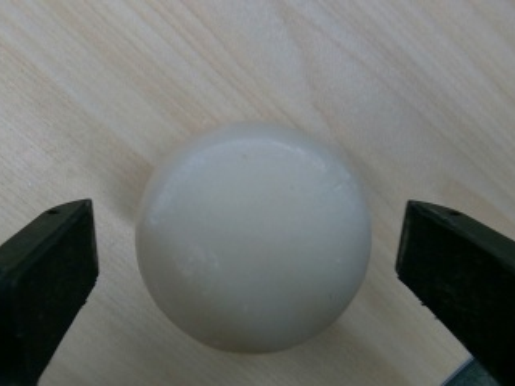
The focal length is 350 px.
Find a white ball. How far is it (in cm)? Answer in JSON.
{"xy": [253, 229], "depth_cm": 9.2}
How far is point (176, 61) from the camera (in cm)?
11.9
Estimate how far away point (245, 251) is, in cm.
9.2
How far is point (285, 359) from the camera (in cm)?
13.9
